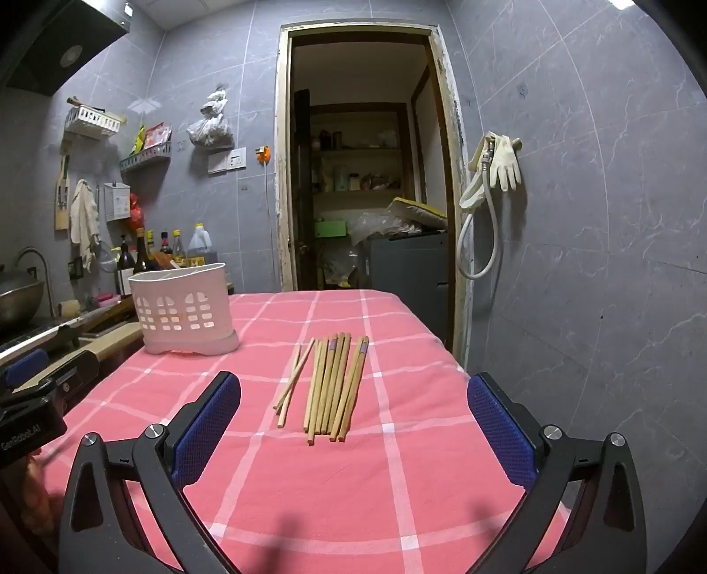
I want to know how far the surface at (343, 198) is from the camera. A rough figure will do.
Roughly 223 centimetres.
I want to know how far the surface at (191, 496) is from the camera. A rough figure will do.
Roughly 12 centimetres.
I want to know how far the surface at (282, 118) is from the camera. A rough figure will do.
Roughly 91 centimetres.
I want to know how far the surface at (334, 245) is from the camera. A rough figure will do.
Roughly 225 centimetres.
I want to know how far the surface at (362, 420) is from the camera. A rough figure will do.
Roughly 21 centimetres.
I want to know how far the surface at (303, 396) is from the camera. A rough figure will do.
Roughly 26 centimetres.
